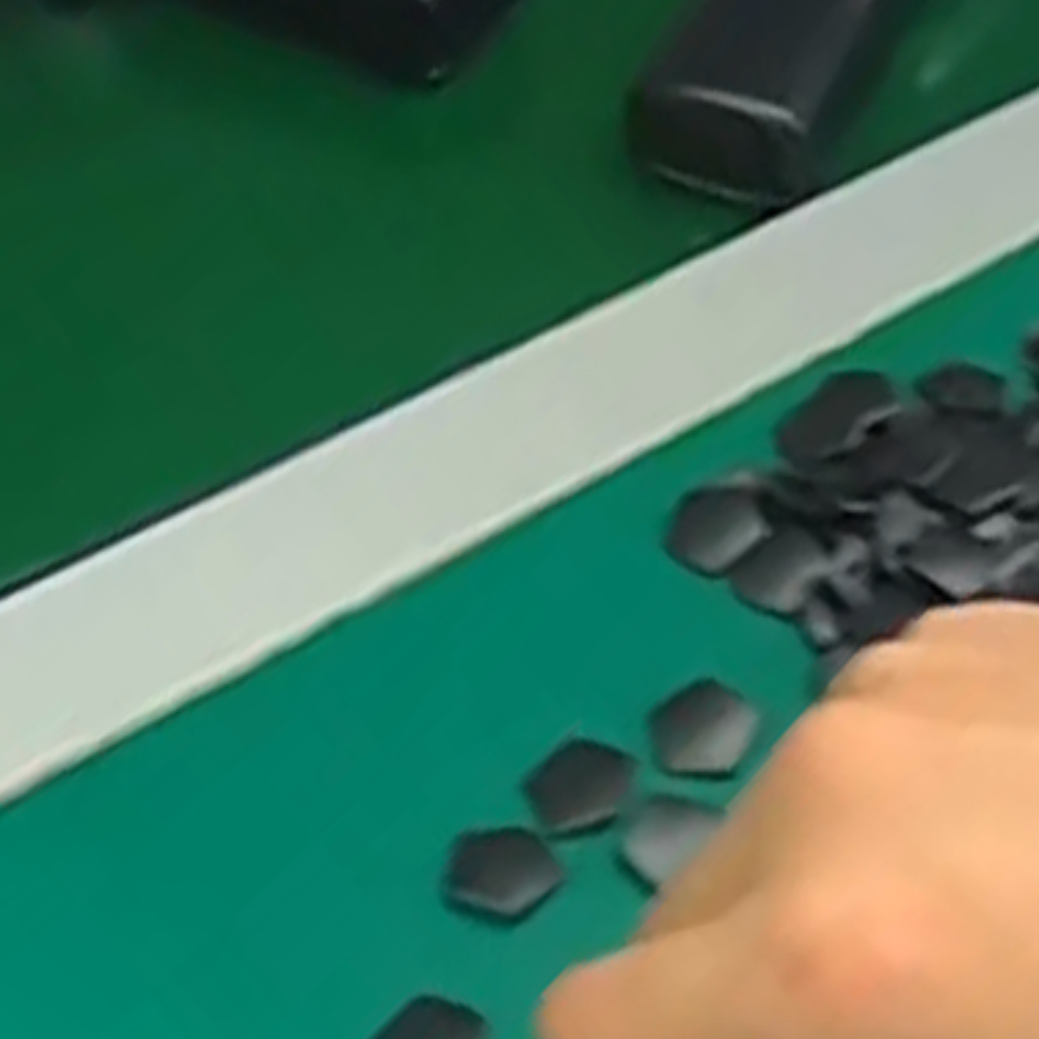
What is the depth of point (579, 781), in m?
0.355
